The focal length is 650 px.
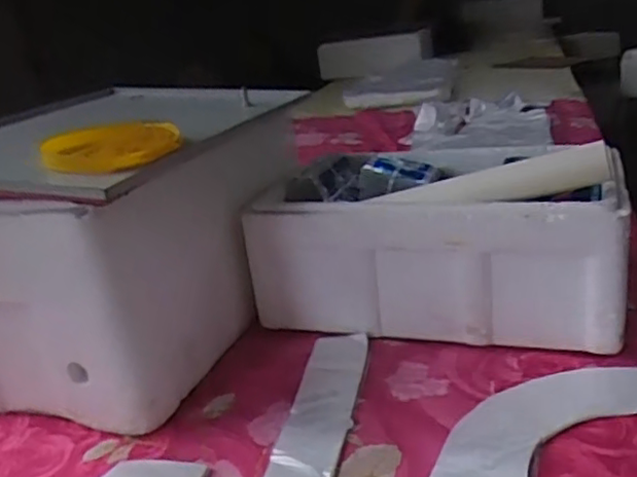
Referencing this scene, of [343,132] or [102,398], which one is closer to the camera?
[102,398]

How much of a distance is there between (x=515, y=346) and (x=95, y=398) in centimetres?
41.4

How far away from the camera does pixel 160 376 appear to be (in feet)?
2.016

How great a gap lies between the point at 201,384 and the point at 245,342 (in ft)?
0.254

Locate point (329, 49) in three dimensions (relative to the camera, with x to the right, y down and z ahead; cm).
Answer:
(4.4, -73.7, 255.5)

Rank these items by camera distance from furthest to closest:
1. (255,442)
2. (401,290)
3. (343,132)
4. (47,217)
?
(343,132) → (401,290) → (255,442) → (47,217)

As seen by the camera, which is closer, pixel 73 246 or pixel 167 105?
pixel 73 246

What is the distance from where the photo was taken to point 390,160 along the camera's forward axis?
0.826 m

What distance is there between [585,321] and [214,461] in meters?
0.370

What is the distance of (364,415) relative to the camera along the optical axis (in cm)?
60.3

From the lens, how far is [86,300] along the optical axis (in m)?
0.560

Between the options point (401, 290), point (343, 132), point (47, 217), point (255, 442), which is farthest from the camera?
point (343, 132)

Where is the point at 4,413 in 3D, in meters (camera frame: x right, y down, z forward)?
(-0.321, 0.180, 0.670)

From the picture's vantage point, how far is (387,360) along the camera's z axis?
0.685m

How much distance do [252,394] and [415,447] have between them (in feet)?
0.588

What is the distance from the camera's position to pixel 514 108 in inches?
69.85

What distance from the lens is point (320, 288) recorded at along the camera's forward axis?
69.8cm

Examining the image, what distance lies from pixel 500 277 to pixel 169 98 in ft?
1.678

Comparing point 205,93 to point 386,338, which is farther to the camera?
point 205,93

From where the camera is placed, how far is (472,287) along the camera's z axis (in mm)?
652

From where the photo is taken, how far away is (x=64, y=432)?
636 millimetres

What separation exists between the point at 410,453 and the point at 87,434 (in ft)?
1.005

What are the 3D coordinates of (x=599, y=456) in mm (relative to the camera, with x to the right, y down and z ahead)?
(224, 174, 522)
